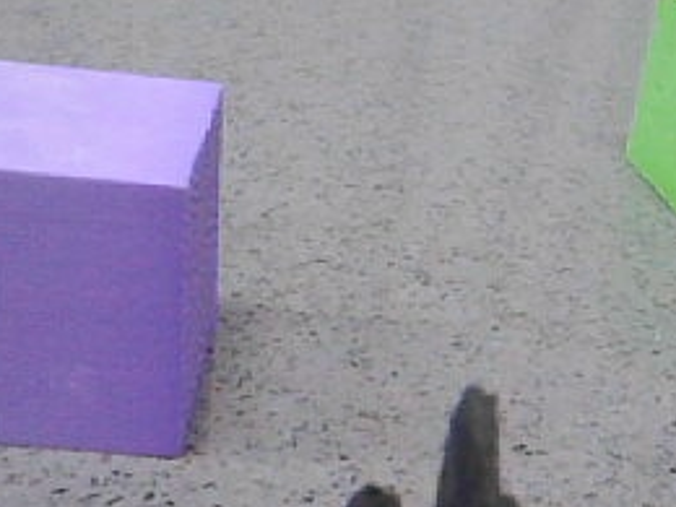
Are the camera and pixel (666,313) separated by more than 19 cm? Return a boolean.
True
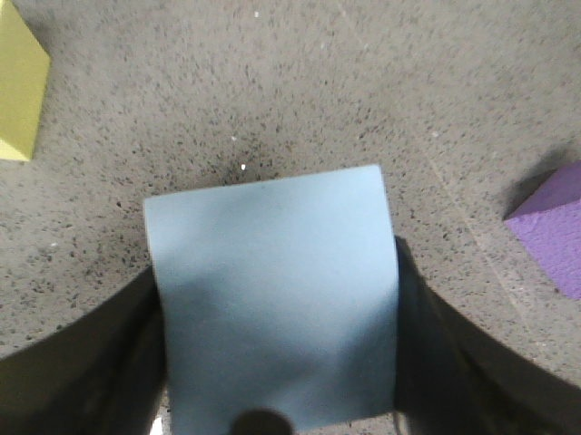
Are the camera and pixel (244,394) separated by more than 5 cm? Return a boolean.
True
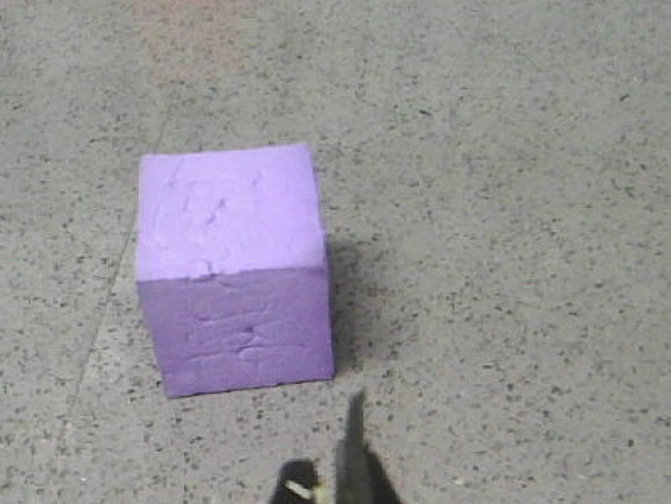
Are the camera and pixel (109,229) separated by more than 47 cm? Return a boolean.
False
